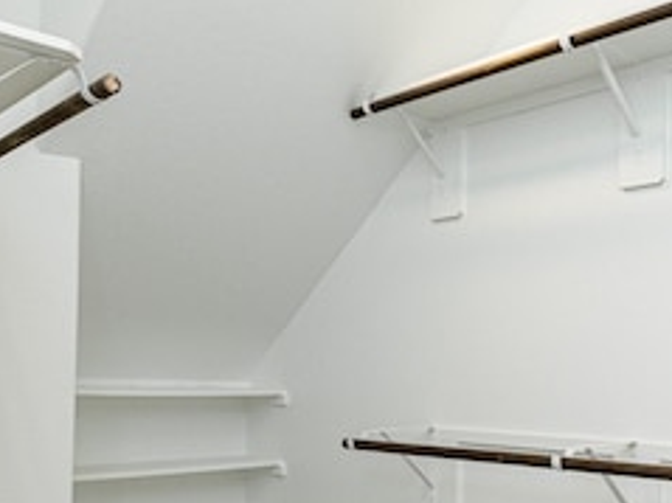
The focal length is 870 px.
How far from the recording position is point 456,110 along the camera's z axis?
2509 mm

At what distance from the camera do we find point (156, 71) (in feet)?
7.65

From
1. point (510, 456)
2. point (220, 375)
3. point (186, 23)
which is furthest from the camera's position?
point (220, 375)

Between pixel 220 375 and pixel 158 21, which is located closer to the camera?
pixel 158 21

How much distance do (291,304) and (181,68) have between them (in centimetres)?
102

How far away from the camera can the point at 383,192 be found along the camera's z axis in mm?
2814

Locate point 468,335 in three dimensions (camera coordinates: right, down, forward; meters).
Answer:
(0.38, 0.24, 2.46)

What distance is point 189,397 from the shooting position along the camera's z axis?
3151 millimetres

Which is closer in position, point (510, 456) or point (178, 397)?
point (510, 456)

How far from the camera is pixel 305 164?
267cm

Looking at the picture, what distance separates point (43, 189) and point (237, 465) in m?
1.23

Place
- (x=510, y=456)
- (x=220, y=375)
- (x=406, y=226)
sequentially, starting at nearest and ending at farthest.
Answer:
(x=510, y=456)
(x=406, y=226)
(x=220, y=375)

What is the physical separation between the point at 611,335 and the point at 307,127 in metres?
1.05

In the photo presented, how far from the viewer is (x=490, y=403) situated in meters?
2.37

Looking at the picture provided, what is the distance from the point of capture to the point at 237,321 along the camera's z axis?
3.12 m

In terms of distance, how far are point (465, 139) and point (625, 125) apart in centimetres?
58

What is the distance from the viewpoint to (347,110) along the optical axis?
2.57 metres

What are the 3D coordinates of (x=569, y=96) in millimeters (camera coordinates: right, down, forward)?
(601, -394, 2232)

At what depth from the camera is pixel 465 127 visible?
254 centimetres

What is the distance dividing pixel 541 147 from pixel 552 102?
117 millimetres

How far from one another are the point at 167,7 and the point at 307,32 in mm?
344

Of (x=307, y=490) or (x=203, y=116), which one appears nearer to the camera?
(x=203, y=116)

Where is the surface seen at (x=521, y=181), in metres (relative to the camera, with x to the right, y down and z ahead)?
(0.50, -0.19, 2.34)
